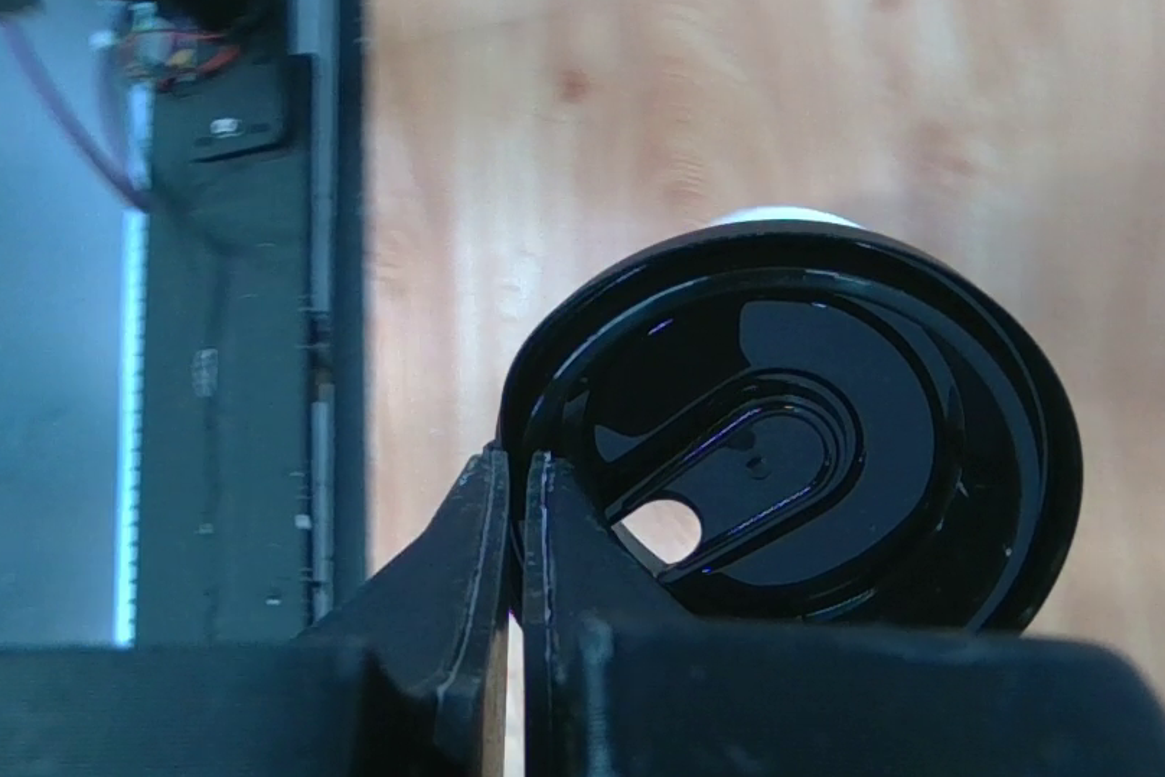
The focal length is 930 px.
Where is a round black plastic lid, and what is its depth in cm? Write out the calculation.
Position in the image: (779, 381)
Edges: (502, 404), (1077, 436)
Span in pixels = sqrt((1077 - 502)^2 + (436 - 404)^2) = 576 px
Physical span: about 9.2 cm
Depth = focal length * physical span / span in pixels = 930 * 9.2 / 576 = 14.9 cm
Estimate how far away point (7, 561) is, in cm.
56.7
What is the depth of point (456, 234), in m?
0.47
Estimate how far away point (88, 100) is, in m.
0.59
